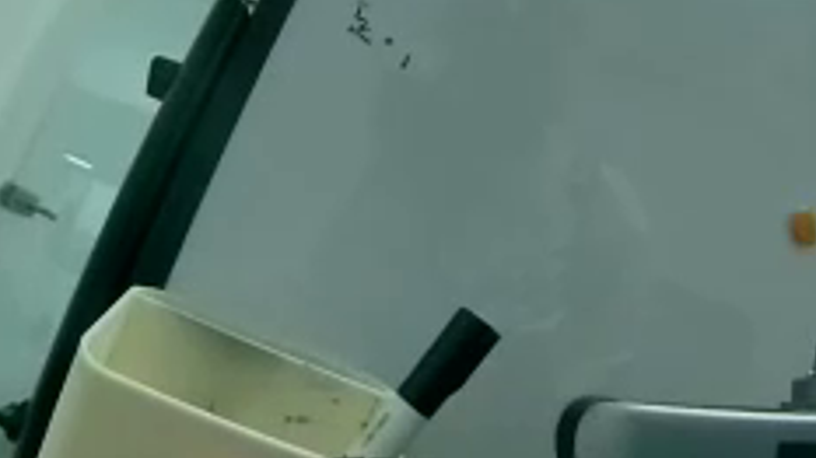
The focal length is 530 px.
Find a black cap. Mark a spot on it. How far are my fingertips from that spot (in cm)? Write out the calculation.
Where the fingertips would meet: pixel (396, 450), depth ≈ 11.0 cm
Black cap: pixel (443, 365), depth ≈ 18.4 cm
Forward = object depth − fingertip depth = 18.4 − 11.0 = 7.4 cm
Right of the fingertips ≈ 2.2 cm
Down from the fingertips ≈ 0.3 cm
Distance = √(forward² + right² + down²) = √(7.4² + 2.2² + 0.3²) = 7.7 cm
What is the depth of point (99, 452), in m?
0.157
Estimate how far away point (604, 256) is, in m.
0.328
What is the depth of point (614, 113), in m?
0.350
